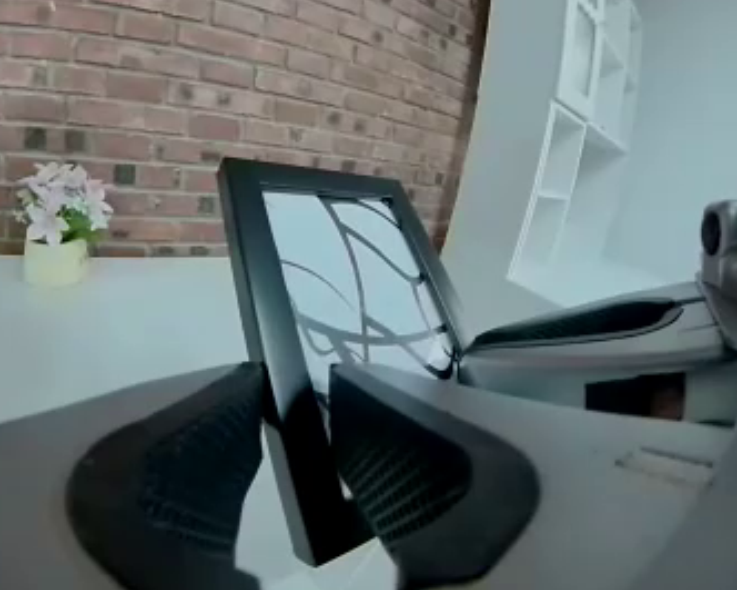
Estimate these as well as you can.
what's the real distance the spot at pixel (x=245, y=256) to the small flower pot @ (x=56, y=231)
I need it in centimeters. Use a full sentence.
The direct distance between the spot at pixel (x=245, y=256) and the small flower pot @ (x=56, y=231) works out to 45 cm.
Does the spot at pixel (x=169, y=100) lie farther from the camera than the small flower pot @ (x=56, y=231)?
Yes
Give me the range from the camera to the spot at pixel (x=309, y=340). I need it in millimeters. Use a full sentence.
The spot at pixel (x=309, y=340) appears at a camera distance of 131 mm.
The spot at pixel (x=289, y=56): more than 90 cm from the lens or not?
No
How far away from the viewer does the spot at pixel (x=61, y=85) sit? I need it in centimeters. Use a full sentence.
The spot at pixel (x=61, y=85) has a depth from the camera of 34 cm.
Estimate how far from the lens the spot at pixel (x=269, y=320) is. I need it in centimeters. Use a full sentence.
The depth of the spot at pixel (x=269, y=320) is 12 cm.
